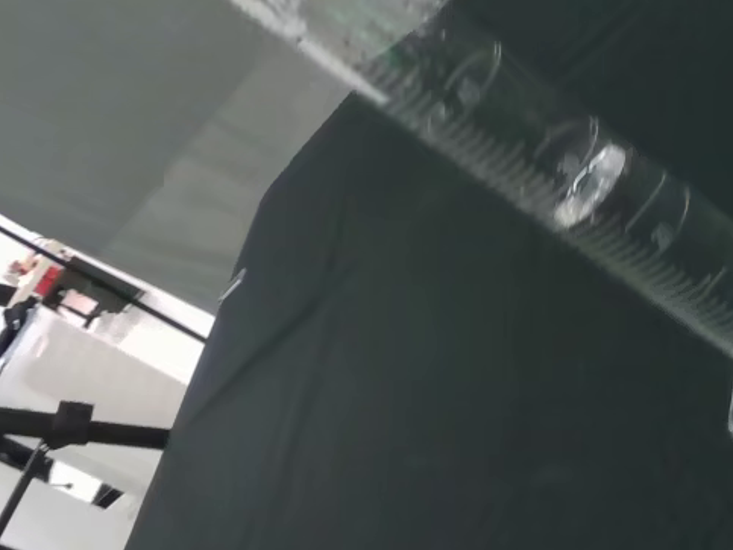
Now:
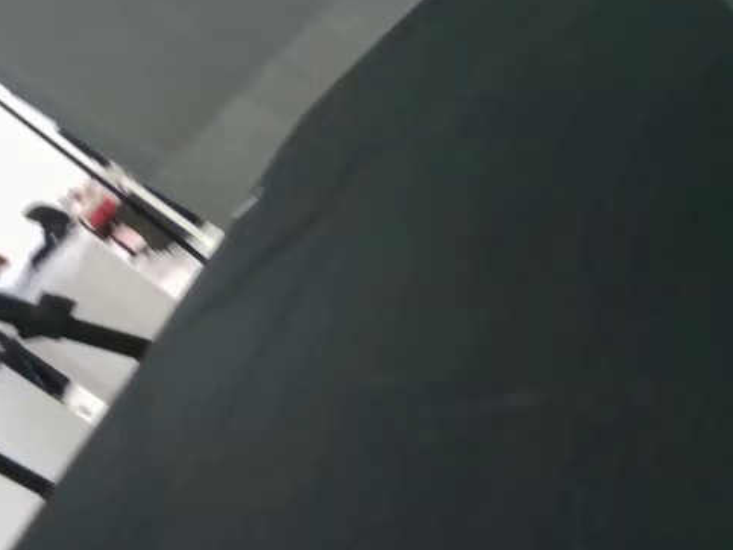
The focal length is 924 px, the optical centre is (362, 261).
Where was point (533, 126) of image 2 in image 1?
[499, 226]
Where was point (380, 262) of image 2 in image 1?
[387, 351]
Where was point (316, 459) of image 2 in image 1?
[375, 537]
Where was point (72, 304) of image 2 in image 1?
[91, 408]
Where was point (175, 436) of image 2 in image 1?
[227, 525]
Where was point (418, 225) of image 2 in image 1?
[415, 316]
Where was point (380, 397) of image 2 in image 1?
[420, 478]
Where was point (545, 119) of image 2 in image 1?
[508, 219]
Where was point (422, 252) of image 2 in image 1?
[426, 343]
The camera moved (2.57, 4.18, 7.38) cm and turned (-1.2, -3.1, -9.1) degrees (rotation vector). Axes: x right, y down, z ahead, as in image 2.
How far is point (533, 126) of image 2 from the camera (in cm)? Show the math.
Same point in image 1: (499, 226)
Lens distortion: small
Corrected for the turn = (499, 226) rotated by (1.2, 3.1, 9.1) degrees = (556, 233)
Disparity in y = 233 - 126 = 107 px
Pixels from centre = 233 - 261 = -28 px
Depth = (focal length * move down - pixels from centre * move ahead) / disparity = (924 * 4.18 - (-28) * 7.38) / 107 = (3862.32 - (-206.64)) / 107 = 4068.96 / 107 = 38.0 cm
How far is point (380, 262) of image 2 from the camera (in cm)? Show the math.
Same point in image 1: (387, 351)
Lens distortion: small
Corrected for the turn = (387, 351) rotated by (1.2, 3.1, 9.1) degrees = (424, 339)
Disparity in y = 339 - 262 = 77 px
Pixels from centre = 339 - 261 = 78 px
Depth = (focal length * move down - pixels from centre * move ahead) / disparity = (924 * 4.18 - 78 * 7.38) / 77 = (3862.32 - 575.64) / 77 = 3286.68 / 77 = 42.7 cm
